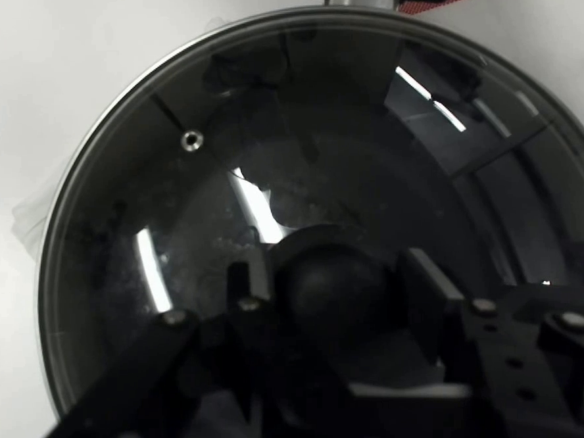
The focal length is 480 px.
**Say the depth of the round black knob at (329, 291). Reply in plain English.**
The image puts the round black knob at (329, 291) at a depth of 159 mm.

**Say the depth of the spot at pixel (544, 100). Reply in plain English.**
The image puts the spot at pixel (544, 100) at a depth of 204 mm.

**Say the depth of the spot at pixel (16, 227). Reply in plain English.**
The image puts the spot at pixel (16, 227) at a depth of 322 mm.

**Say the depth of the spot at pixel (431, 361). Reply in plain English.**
The image puts the spot at pixel (431, 361) at a depth of 146 mm.

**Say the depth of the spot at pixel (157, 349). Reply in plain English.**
The image puts the spot at pixel (157, 349) at a depth of 103 mm.

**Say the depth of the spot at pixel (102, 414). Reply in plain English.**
The image puts the spot at pixel (102, 414) at a depth of 84 mm.

